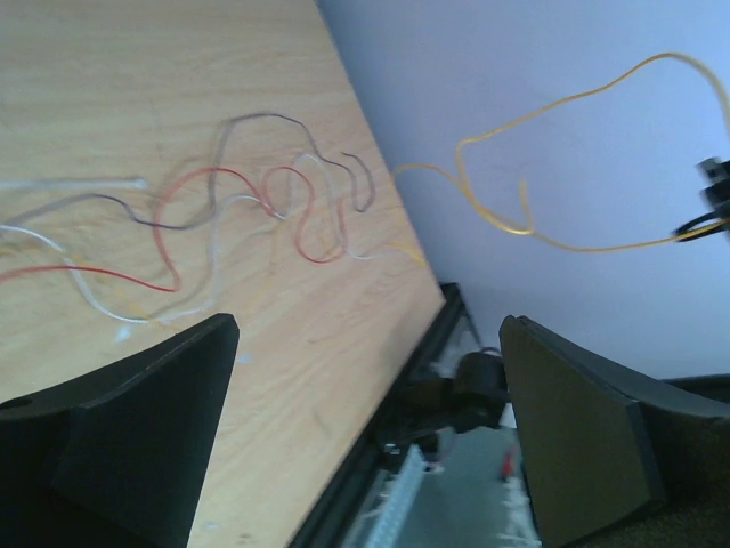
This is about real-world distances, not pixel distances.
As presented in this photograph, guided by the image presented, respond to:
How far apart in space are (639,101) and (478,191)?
0.266 meters

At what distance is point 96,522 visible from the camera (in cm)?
7.8

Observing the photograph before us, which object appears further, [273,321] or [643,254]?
[643,254]

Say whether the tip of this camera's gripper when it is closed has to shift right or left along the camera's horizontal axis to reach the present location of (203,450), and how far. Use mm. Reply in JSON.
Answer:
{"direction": "left", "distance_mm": 38}

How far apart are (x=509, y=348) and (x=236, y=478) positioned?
1.103ft

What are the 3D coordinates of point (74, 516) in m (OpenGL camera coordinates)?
(-0.048, -0.039, -0.072)

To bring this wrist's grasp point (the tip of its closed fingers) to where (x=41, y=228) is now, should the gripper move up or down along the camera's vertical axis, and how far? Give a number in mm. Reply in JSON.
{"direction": "up", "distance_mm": 51}

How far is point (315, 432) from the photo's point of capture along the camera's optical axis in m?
0.481

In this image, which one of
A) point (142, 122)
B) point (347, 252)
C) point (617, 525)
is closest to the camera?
point (617, 525)

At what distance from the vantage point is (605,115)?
646 millimetres

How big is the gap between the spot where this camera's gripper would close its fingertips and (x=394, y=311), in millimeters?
526

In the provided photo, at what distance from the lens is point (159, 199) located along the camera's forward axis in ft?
1.290

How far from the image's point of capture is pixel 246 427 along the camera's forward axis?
0.412 meters

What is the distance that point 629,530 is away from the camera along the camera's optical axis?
7.8cm

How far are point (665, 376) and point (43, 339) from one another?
895 millimetres

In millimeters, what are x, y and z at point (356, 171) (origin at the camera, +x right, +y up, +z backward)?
(-14, 157, -679)

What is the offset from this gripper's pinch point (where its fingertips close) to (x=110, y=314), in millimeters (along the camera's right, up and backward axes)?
(-187, -12, -186)

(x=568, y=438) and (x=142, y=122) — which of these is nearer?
(x=568, y=438)

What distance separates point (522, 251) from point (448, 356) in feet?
0.752

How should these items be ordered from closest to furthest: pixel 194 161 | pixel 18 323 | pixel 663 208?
pixel 18 323 → pixel 194 161 → pixel 663 208

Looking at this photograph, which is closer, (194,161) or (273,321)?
(194,161)

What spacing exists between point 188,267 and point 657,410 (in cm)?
39.2

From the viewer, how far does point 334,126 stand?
2.158ft

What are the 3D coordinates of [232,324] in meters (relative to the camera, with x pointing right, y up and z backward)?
(-0.043, -0.016, -0.145)

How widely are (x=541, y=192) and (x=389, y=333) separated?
349 millimetres

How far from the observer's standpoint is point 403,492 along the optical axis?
1.880ft

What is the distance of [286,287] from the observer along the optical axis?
1.636 feet
